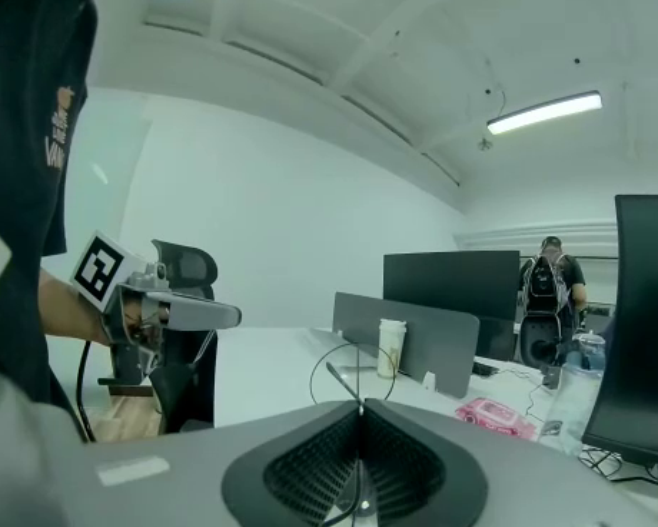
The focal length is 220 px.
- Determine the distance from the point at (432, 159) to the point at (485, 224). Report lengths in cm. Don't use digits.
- one hundred thirty-three centimetres
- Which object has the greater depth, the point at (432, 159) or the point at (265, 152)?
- the point at (432, 159)
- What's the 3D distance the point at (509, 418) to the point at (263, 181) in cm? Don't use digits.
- two hundred eighteen centimetres
